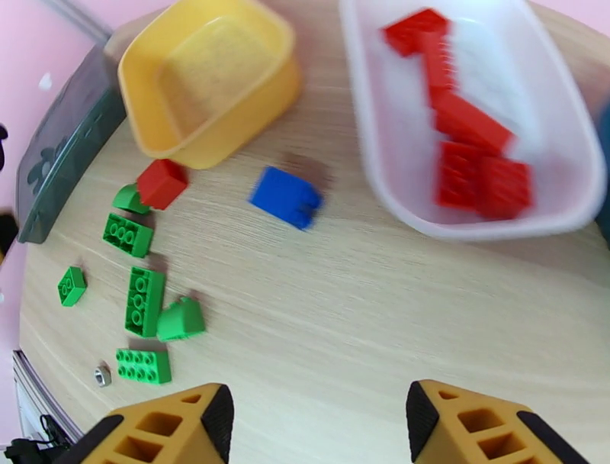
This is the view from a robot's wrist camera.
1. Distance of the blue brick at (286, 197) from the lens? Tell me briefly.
22.6 cm or so.
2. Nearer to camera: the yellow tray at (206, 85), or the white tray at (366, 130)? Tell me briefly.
That's the white tray.
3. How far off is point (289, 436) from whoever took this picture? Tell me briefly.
Roughly 22.5 cm.
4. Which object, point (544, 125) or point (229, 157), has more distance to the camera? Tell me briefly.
Point (229, 157) is more distant.
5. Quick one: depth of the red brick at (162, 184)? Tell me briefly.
26.6 cm or so.
